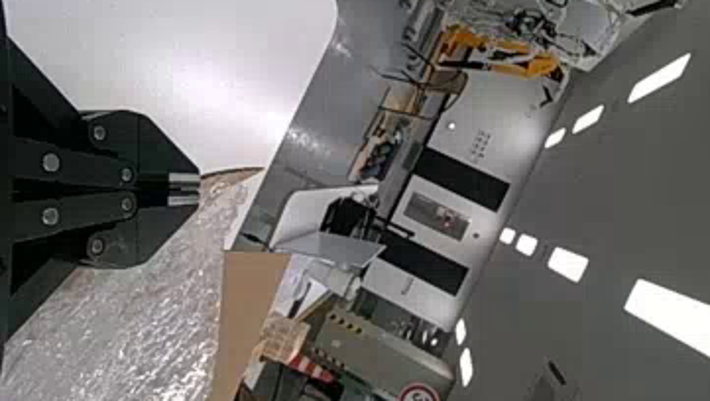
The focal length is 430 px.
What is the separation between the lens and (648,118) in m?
4.672

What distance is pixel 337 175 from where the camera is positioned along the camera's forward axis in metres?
4.378

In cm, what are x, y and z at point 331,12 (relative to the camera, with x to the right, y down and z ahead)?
(-2.9, -23.4, 52.3)

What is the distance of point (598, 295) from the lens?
3877 mm

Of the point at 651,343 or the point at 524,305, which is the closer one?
the point at 651,343

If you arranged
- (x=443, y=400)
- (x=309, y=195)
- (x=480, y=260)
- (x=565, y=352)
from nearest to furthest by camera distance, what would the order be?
(x=309, y=195)
(x=565, y=352)
(x=443, y=400)
(x=480, y=260)

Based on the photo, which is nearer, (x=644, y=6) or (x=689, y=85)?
(x=644, y=6)

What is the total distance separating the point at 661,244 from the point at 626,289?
0.473 m

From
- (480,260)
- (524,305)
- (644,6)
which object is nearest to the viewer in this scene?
(644,6)

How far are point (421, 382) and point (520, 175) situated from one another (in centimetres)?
514.1

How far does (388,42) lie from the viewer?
3820mm

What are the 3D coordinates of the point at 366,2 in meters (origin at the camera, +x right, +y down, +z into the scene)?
(0.085, -1.401, 2.962)

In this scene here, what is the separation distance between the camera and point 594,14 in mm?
5402

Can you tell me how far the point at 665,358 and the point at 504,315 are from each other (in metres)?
4.212

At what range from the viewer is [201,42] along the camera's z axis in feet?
1.158

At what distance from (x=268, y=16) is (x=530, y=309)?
5.997 metres

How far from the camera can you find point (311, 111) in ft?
9.834

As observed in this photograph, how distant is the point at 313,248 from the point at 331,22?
2.288 ft

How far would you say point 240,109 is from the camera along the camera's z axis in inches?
17.68

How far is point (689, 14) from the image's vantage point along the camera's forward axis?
15.652ft

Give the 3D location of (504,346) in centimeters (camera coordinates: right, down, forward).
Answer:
(210.2, 205.9, 594.1)

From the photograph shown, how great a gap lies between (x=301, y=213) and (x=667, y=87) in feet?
16.498

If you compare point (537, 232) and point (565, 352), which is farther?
point (537, 232)
